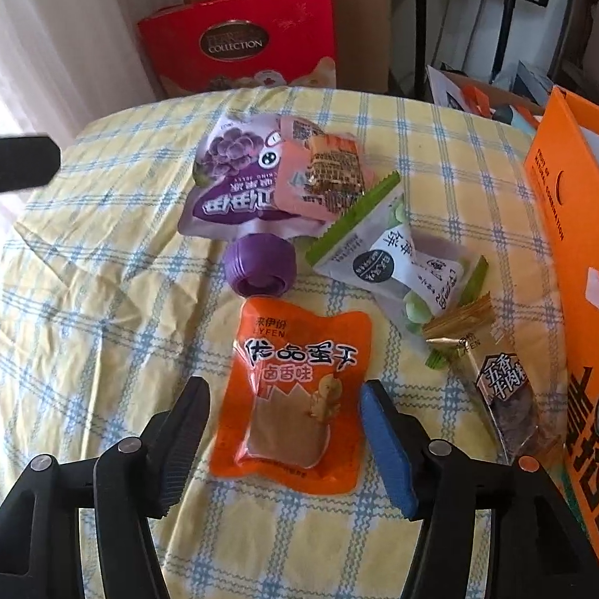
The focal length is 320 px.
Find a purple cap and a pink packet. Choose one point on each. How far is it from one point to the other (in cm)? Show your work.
Purple cap: pixel (261, 263), depth ~ 13.1 cm
Pink packet: pixel (318, 174), depth ~ 15.3 cm
Gap across the image ~ 5.5 cm
Depth gap = 15.3 - 13.1 = 2.2 cm
Total distance = sqrt(gap across the image**2 + depth gap**2) = sqrt(5.5**2 + 2.2**2) = 5.9 cm
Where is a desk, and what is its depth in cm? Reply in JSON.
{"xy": [84, 320], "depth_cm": 15.6}
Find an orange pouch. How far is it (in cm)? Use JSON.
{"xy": [292, 398], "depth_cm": 11.7}
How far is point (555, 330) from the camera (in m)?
0.12
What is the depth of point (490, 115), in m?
0.42
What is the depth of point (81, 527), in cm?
10.5
